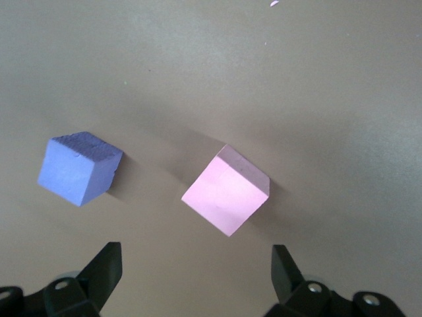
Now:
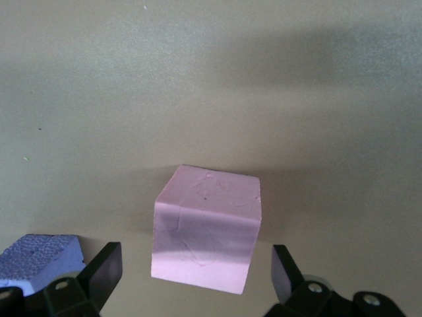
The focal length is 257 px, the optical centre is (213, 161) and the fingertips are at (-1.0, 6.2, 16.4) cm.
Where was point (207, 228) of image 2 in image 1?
[236, 186]
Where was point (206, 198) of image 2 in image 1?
[241, 170]
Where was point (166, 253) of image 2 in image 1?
[200, 189]
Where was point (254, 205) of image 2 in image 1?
[266, 188]
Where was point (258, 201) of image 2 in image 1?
[268, 188]
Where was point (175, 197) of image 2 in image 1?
[226, 159]
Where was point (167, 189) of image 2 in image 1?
[221, 152]
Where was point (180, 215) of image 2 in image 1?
[225, 170]
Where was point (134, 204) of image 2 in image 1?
[179, 152]
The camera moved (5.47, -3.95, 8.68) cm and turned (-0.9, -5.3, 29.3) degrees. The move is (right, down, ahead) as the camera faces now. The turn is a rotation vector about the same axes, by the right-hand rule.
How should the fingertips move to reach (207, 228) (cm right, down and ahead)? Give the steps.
Same point in image 1: (236, 186)
Lens distortion: small
Without the rotation = (236, 186) rotated by (0.9, 5.3, -29.3) degrees = (268, 162)
Parallax in y = 162 - 228 = -66 px
Pixels from centre = 162 - 161 = 1 px
Depth = (focal length × move down - pixels from centre × move ahead) / parallax = (257 × (-3.95) - 1 × 8.68) / (-66) = (-1015.15 - 8.68) / (-66) = -1023.83 / (-66) = 15.5 cm
Right of the camera = (x - centre x) × depth / focal length = (207 - 213) × 15.5 / 257 = -0.4 cm
Down from the camera = (y - centre y) × depth / focal length = (228 - 161) × 15.5 / 257 = 4.0 cm
From the fingertips = (right, down, depth) - fingertips = (-0.4, 4.0, 15.5) - (-1.0, 6.2, 16.4) = (0.6, -2.2, -0.9) cm
Between the fingers? no
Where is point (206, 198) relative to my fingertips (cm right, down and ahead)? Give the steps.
Same point in image 1: (241, 170)
Lens distortion: small
Without the rotation = (241, 170) rotated by (0.9, 5.3, -29.3) degrees = (264, 145)
Parallax in x = 264 - 206 = 58 px
Pixels from centre = 264 - 213 = 51 px
Depth = (focal length × move right - pixels from centre × move ahead) / parallax = (257 × 5.47 - 51 × 8.68) / 58 = (1405.79 - 442.68) / 58 = 963.11 / 58 = 16.6 cm
Right of the camera = (x - centre x) × depth / focal length = (206 - 213) × 16.6 / 257 = -0.5 cm
Down from the camera = (y - centre y) × depth / focal length = (198 - 161) × 16.6 / 257 = 2.4 cm
From the fingertips = (right, down, depth) - fingertips = (-0.5, 2.4, 16.6) - (-1.0, 6.2, 16.4) = (0.5, -3.8, 0.2) cm
Between the fingers? no
